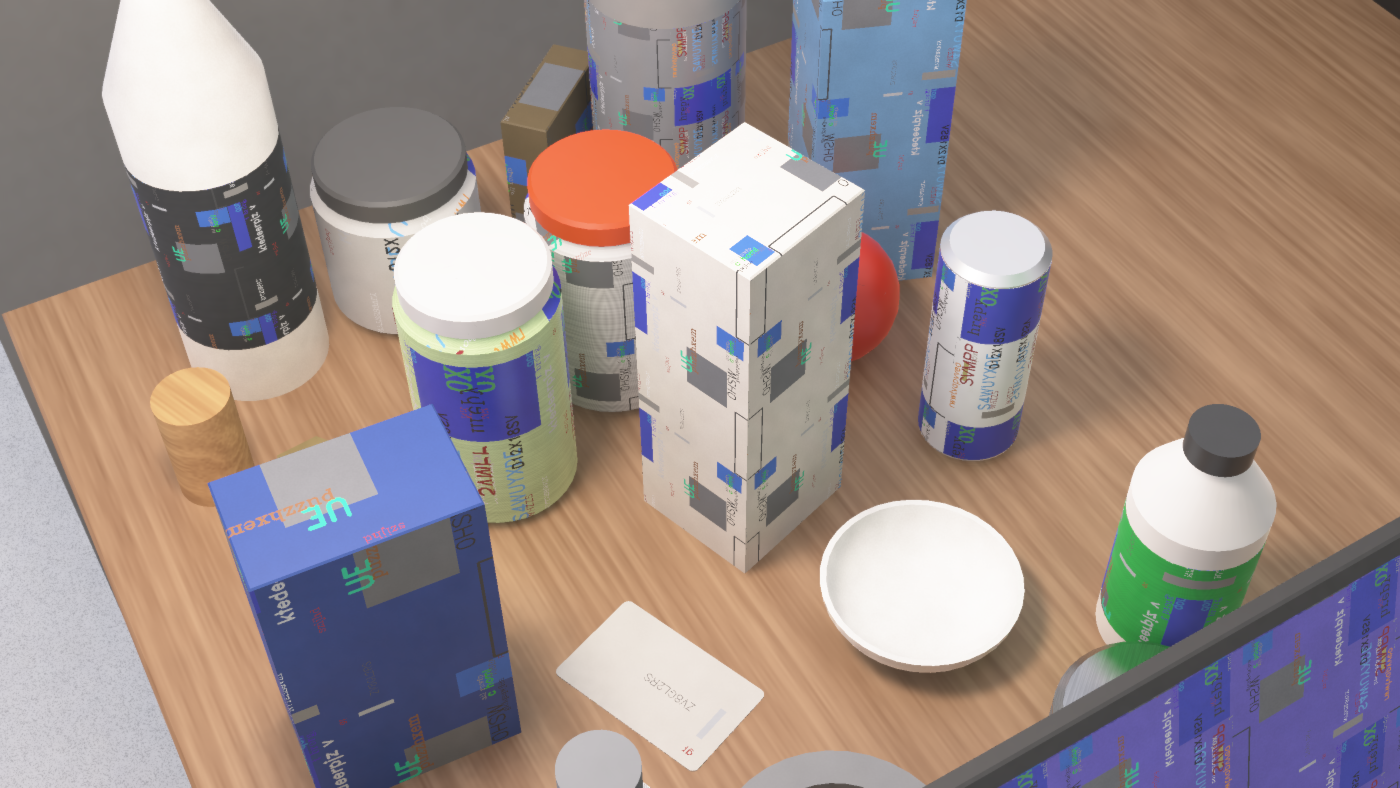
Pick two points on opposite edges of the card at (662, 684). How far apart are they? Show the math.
Physical size ≈ 8.4 cm
Edge pixels: (591, 634), (729, 733)
Size in pixels = √((729 − 591)² + (733 − 634)²) = 170 px
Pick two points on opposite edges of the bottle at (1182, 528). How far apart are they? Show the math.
Physical size ≈ 6.1 cm
Edge pixels: (1122, 512), (1261, 551)
Size in pixels = √((1261 − 1122)² + (551 − 512)²) = 144 px
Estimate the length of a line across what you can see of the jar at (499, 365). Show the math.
Physical size ≈ 7.6 cm
Edge pixels: (406, 375), (567, 359)
Size in pixels = √((567 − 406)² + (375 − 359)²) = 162 px
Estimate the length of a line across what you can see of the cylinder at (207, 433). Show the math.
Physical size ≈ 3.8 cm
Edge pixels: (166, 449), (240, 422)
Size in pixels = √((240 − 166)² + (449 − 422)²) = 79 px
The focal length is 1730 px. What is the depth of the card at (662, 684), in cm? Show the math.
Depth = focal length × physical size / size in pixels = 1730 × 8.4 / 170 = 85.5 cm
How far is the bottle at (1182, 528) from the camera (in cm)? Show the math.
Depth = focal length × physical size / size in pixels = 1730 × 6.1 / 144 = 73.3 cm
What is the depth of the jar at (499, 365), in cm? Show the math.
Depth = focal length × physical size / size in pixels = 1730 × 7.6 / 162 = 81.2 cm
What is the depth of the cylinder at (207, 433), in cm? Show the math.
Depth = focal length × physical size / size in pixels = 1730 × 3.8 / 79 = 83.2 cm
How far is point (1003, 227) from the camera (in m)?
0.827
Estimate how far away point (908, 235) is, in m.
0.968
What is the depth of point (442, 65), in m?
1.195
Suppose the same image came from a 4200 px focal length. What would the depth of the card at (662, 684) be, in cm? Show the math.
Depth = focal length × physical size / size in pixels = 4200 × 8.4 / 170 = 207.5 cm
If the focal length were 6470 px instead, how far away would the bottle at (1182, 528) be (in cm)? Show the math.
Depth = focal length × physical size / size in pixels = 6470 × 6.1 / 144 = 274.1 cm
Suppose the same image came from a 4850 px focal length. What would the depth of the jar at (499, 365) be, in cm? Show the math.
Depth = focal length × physical size / size in pixels = 4850 × 7.6 / 162 = 227.5 cm
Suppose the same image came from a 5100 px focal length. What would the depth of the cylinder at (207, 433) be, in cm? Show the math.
Depth = focal length × physical size / size in pixels = 5100 × 3.8 / 79 = 245.3 cm
